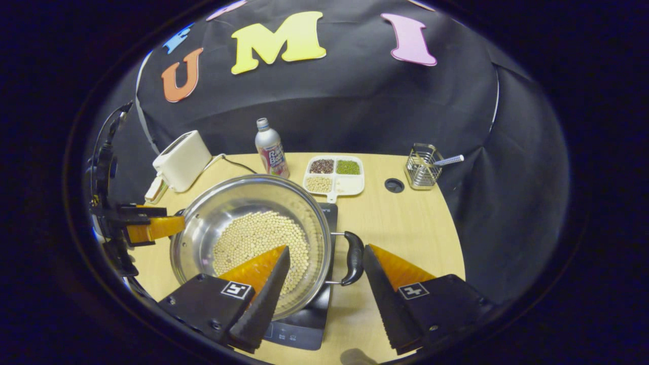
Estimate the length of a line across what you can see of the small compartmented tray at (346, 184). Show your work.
Real size ≈ 15.5 cm
Edges: (303, 179), (364, 179)
Apparent size = 364 - 303 = 61 px
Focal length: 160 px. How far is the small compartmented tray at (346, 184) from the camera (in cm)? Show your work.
Distance = focal length * real size / apparent size = 160 * 15.5 / 61 = 40.7 cm
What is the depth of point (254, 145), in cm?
62.6
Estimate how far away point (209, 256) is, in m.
0.212
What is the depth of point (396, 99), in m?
0.432
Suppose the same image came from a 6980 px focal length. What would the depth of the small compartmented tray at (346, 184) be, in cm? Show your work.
Distance = focal length * real size / apparent size = 6980 * 15.5 / 61 = 1773.6 cm
